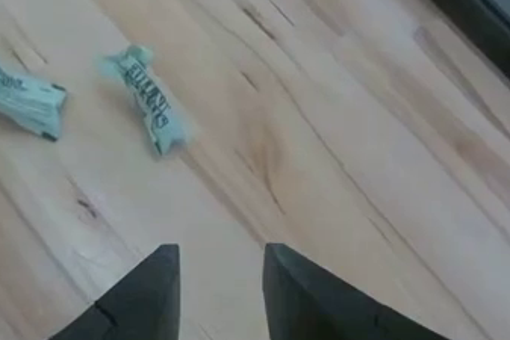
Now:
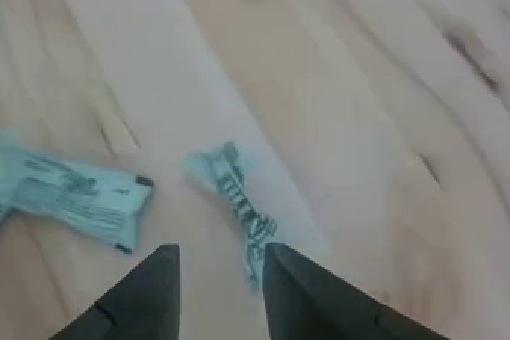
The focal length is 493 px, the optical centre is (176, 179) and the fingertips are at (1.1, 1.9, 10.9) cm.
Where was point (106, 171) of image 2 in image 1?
[26, 77]
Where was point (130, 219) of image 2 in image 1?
[56, 111]
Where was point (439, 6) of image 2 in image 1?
out of view
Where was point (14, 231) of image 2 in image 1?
out of view
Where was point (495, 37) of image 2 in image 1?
[266, 11]
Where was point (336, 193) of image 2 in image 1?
[196, 91]
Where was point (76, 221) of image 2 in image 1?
[16, 106]
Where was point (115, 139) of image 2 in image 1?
[25, 58]
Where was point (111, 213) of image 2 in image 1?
[41, 104]
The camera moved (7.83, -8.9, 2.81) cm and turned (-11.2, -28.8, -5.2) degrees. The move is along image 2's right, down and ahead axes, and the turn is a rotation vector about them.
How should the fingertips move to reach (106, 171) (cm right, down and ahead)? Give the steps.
In image 1: (26, 77)
Lens distortion: small
Without the rotation = (26, 77) rotated by (11.2, 28.8, 5.2) degrees = (294, -30)
Disparity in y = -30 - 171 = -201 px
Pixels from centre = -30 - 179 = -209 px
Depth = (focal length * move down - pixels from centre * move ahead) / disparity = (493 * (-8.9) - (-209) * 2.81) / (-201) = (-4387.7 - (-587.29)) / (-201) = -3800.41 / (-201) = 18.9 cm
Right of the camera = (x - centre x) * depth / focal length = (106 - 176) * 18.9 / 493 = -2.7 cm
Down from the camera = (y - centre y) * depth / focal length = (171 - 179) * 18.9 / 493 = -0.3 cm
Offset = (right, down, depth) - fingertips = (-2.7, -0.3, 18.9) - (1.1, 1.9, 10.9) = (-3.8, -2.2, 8.0) cm
Between the fingers? no
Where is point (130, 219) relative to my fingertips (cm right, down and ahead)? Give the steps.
In image 1: (56, 111)
Lens distortion: small
Without the rotation = (56, 111) rotated by (11.2, 28.8, 5.2) degrees = (322, 6)
Disparity in y = 6 - 219 = -213 px
Pixels from centre = 6 - 179 = -173 px
Depth = (focal length * move down - pixels from centre * move ahead) / disparity = (493 * (-8.9) - (-173) * 2.81) / (-213) = (-4387.7 - (-486.13)) / (-213) = -3901.57 / (-213) = 18.3 cm
Right of the camera = (x - centre x) * depth / focal length = (130 - 176) * 18.3 / 493 = -1.7 cm
Down from the camera = (y - centre y) * depth / focal length = (219 - 179) * 18.3 / 493 = 1.5 cm
Offset = (right, down, depth) - fingertips = (-1.7, 1.5, 18.3) - (1.1, 1.9, 10.9) = (-2.8, -0.4, 7.4) cm
Between the fingers? no
